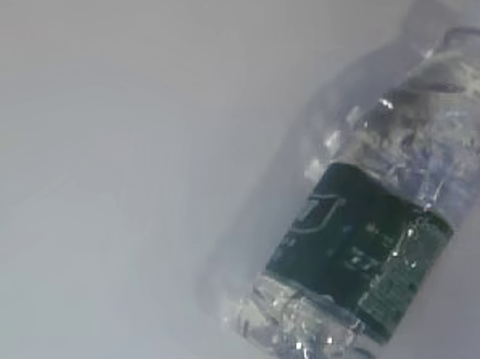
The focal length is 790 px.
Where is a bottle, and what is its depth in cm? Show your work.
Pixel: (332, 295)
Edges: (343, 145), (460, 223)
Apparent size = sqrt((460 - 343)^2 + (223 - 145)^2) = 141 px
Physical size ≈ 5.8 cm
Depth = focal length * physical size / apparent size = 790 * 5.8 / 141 = 32.5 cm
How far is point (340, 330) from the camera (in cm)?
31.2
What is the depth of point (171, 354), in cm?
36.8
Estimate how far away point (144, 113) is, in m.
0.375
